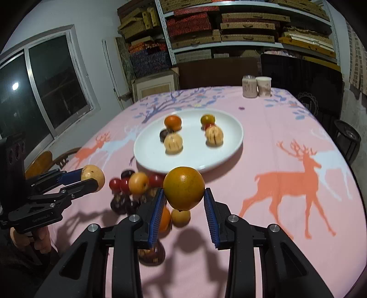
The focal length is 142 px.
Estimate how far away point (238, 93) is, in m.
0.57
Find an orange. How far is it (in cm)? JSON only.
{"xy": [184, 188], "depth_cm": 11.1}
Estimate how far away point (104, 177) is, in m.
0.17
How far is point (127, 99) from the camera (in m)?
1.64
